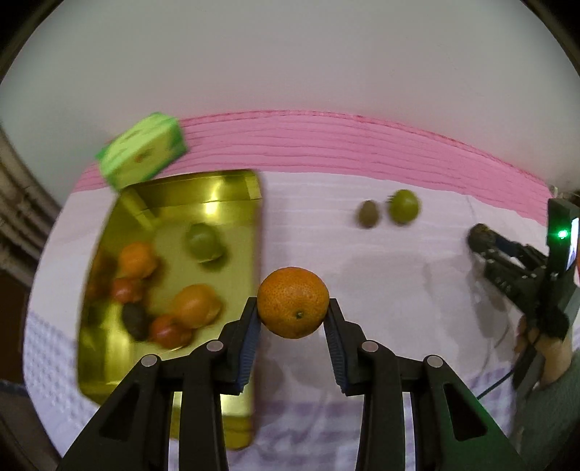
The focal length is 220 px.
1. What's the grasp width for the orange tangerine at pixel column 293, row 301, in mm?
35 mm, roughly.
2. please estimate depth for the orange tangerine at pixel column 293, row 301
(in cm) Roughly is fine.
Approximately 10 cm.
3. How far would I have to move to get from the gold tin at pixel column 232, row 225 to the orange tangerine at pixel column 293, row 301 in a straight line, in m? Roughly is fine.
Best guess: 0.15 m.
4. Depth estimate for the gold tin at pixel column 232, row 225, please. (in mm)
Roughly 228 mm.
